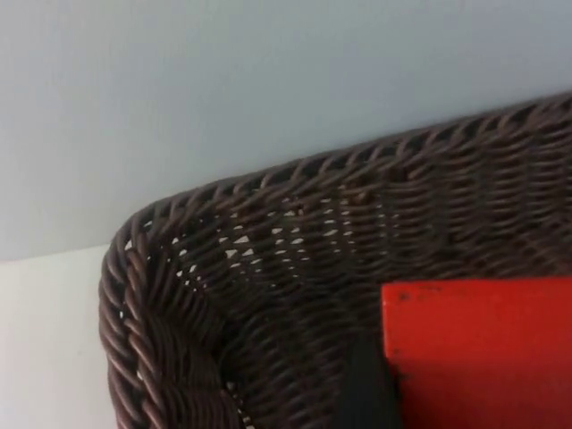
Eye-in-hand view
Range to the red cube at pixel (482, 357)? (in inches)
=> About 4 inches from the camera.
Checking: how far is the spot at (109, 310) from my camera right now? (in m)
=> Approximately 0.19 meters.
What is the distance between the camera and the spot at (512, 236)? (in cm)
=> About 27 centimeters.
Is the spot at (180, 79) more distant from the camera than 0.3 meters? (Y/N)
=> N
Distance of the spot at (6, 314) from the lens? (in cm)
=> Around 26 centimeters.
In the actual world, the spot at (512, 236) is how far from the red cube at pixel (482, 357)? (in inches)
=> Just about 7 inches.
